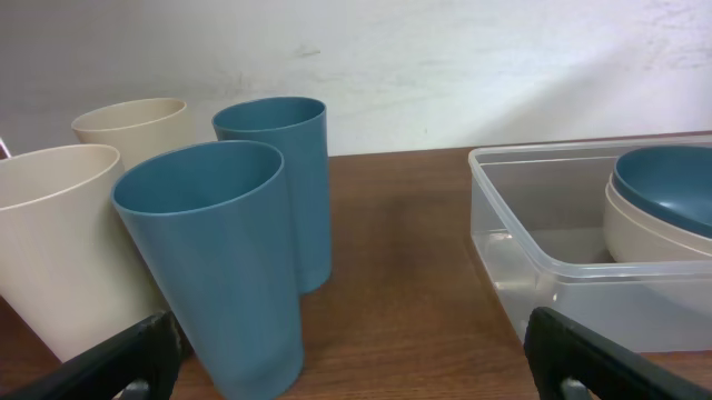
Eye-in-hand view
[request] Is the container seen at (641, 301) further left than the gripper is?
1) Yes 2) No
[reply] 2
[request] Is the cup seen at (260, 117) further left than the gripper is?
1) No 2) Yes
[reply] 2
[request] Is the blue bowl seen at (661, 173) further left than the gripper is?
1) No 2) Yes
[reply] 1
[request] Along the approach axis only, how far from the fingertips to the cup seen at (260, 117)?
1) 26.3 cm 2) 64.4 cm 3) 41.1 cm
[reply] 1
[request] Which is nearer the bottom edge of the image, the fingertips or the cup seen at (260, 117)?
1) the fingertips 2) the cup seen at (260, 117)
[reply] 1
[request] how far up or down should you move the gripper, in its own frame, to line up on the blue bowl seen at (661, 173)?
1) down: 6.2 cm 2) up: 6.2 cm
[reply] 1
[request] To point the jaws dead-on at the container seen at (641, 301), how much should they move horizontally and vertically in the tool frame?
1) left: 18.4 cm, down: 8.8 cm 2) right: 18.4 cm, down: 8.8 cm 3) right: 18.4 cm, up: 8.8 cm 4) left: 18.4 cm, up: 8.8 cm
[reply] 2
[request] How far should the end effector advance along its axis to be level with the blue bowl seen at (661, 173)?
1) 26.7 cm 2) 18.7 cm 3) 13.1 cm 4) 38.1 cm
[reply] 1
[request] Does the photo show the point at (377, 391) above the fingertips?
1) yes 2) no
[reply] 2
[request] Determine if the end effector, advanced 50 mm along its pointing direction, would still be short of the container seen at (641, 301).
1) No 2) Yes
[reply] 2
